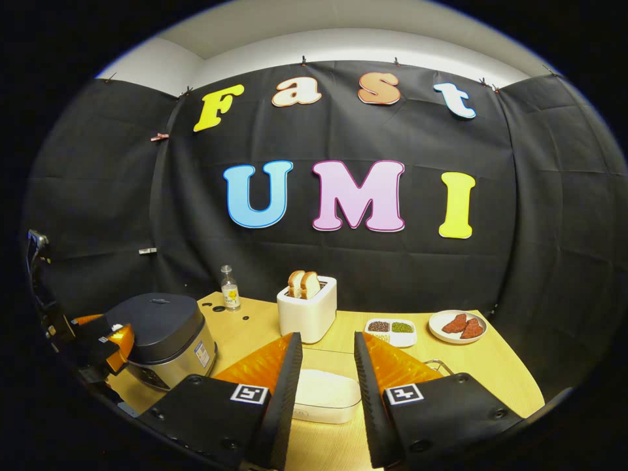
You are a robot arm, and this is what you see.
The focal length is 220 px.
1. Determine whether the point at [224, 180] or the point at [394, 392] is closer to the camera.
The point at [394, 392]
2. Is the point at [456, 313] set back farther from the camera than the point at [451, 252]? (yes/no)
No
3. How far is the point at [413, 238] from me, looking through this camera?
73.6 centimetres
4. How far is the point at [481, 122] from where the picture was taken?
61.6 centimetres
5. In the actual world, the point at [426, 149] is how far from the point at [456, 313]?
72.6 centimetres
